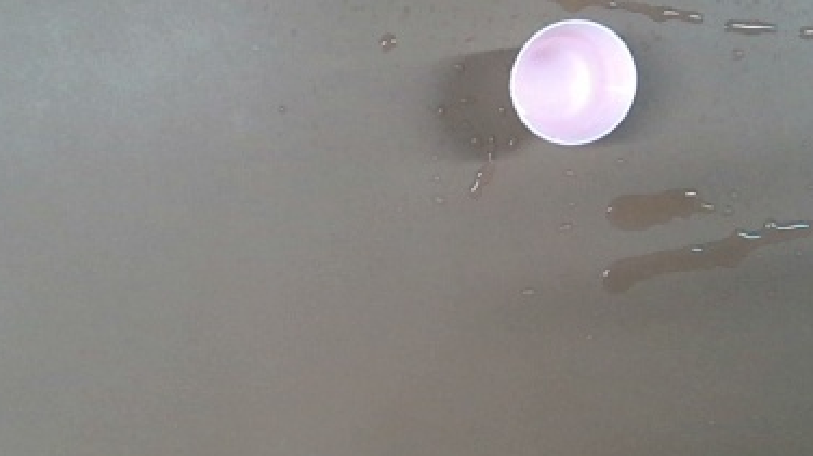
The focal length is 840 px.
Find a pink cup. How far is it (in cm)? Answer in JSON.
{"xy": [574, 78], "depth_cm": 57.4}
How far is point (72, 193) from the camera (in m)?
0.618
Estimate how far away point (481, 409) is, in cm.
63.7
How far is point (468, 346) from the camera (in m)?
0.630
